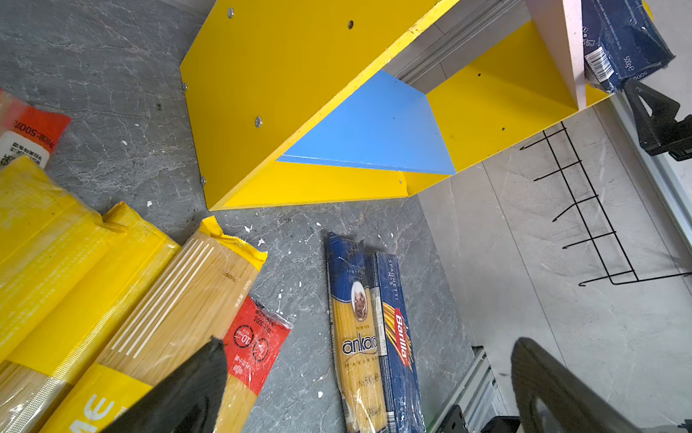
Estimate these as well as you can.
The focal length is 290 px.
> hey which is further back, the surface at (x=445, y=385) or the surface at (x=329, y=56)
The surface at (x=445, y=385)
> hey which is further back, the surface at (x=169, y=24) or the surface at (x=551, y=425)
The surface at (x=169, y=24)
> hey which is further back, the surface at (x=378, y=423) or the surface at (x=541, y=78)
The surface at (x=541, y=78)
> Could you estimate how far the surface at (x=556, y=92) is from the camera? Roughly is fine. Say it as you would aloud.
Fifty-one centimetres
> I want to know how far the surface at (x=329, y=56) is from the surface at (x=169, y=24). Roughly is fine. Say it as you would aloud.
Thirty-four centimetres
